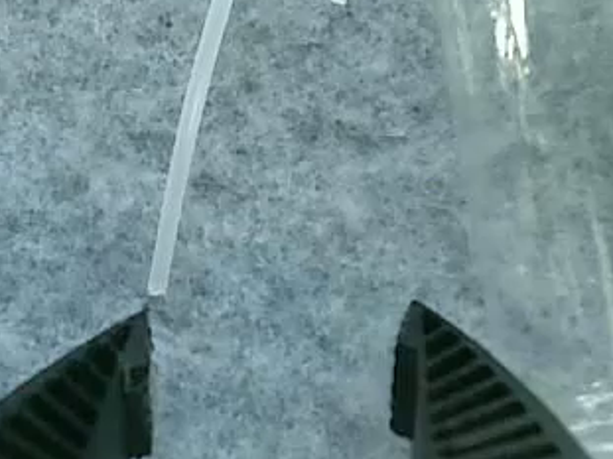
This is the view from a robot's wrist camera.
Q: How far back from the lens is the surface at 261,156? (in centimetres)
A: 13.7
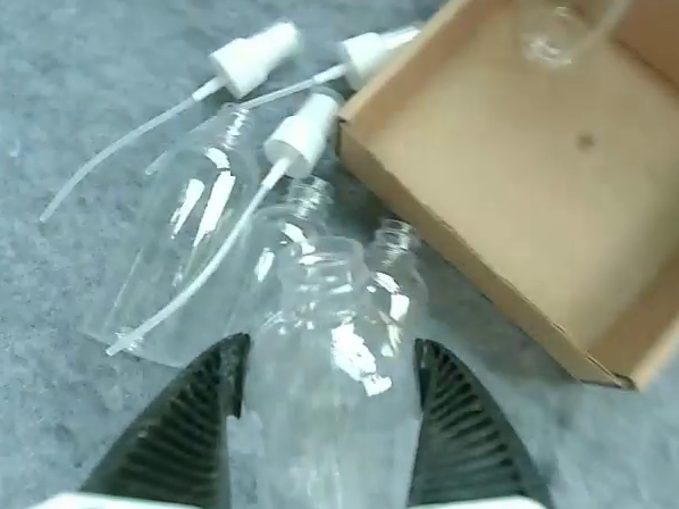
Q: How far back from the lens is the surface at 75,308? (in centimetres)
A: 22.7
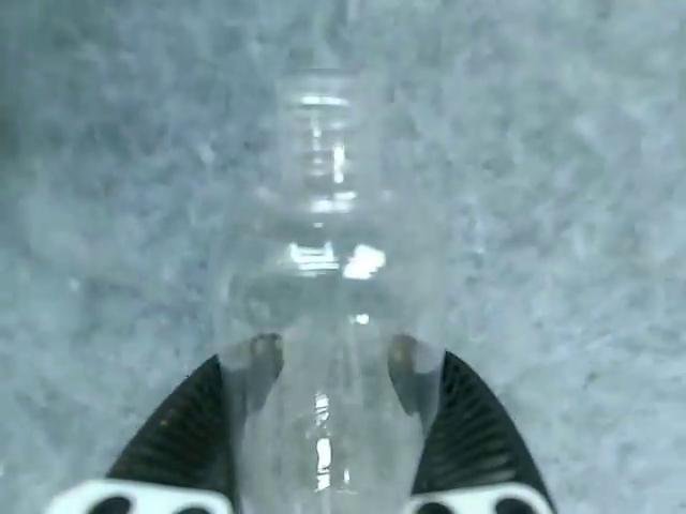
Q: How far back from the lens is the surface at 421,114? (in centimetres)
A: 10.7
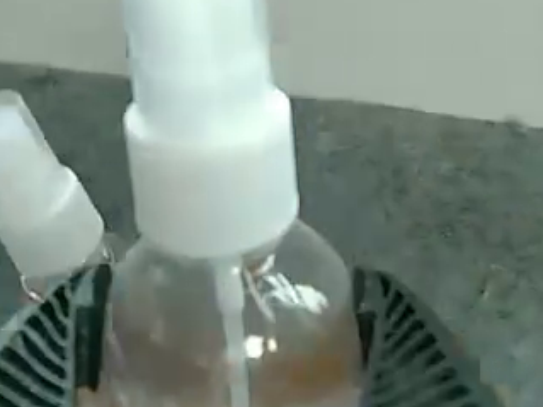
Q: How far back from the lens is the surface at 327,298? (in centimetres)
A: 11.0
